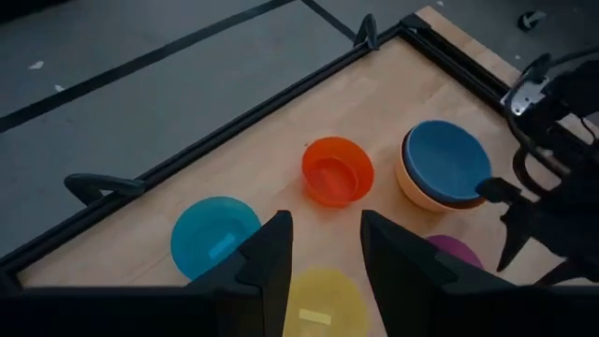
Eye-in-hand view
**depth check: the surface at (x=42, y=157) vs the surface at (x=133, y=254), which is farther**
The surface at (x=42, y=157).

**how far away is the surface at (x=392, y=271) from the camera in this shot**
About 79 mm.

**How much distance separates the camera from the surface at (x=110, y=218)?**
About 433 mm.

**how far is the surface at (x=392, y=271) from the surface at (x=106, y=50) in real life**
About 1802 mm.

